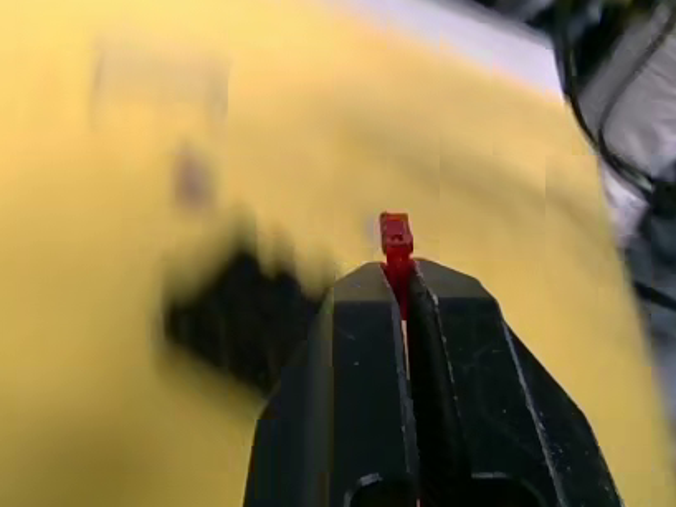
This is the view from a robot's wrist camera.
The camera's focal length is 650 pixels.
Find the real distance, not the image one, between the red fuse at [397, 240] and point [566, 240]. 11.3 in
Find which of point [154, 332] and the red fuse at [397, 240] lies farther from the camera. point [154, 332]
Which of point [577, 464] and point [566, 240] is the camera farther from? point [566, 240]
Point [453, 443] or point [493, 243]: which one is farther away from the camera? point [493, 243]
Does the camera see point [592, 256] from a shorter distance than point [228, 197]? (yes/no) no
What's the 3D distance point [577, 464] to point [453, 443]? 0.5 in
